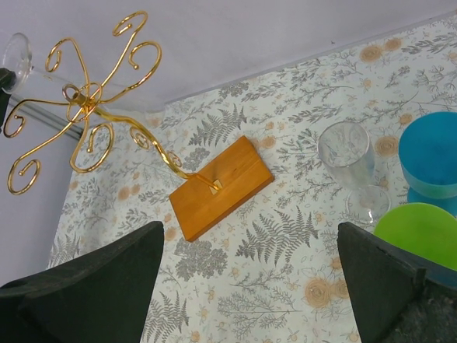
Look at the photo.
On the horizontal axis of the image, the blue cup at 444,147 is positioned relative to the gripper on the right.
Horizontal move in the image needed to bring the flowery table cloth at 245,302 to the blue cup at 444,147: right.
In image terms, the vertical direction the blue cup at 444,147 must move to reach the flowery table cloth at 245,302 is down.
